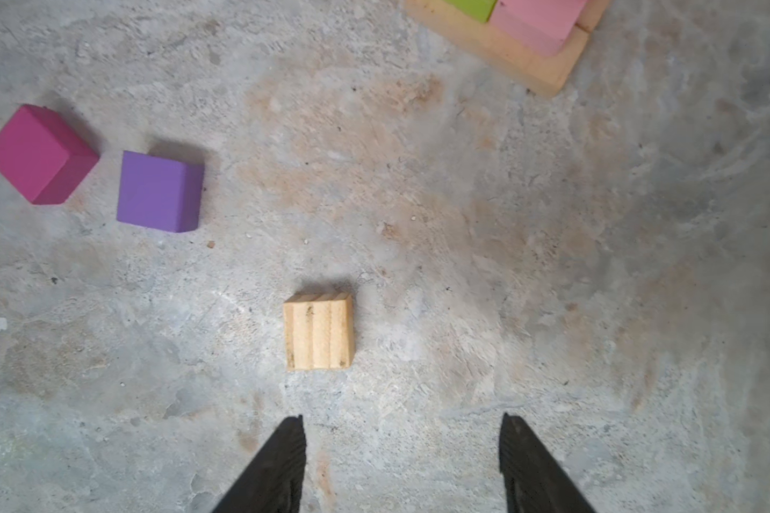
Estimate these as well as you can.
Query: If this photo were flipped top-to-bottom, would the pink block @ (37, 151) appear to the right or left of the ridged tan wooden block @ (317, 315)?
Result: Left
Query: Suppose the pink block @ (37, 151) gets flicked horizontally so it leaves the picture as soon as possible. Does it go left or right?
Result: Left
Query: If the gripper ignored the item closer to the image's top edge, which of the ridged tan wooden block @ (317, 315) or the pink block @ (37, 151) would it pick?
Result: The ridged tan wooden block
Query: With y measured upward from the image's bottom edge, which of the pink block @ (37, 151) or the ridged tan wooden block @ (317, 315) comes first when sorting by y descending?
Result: The pink block
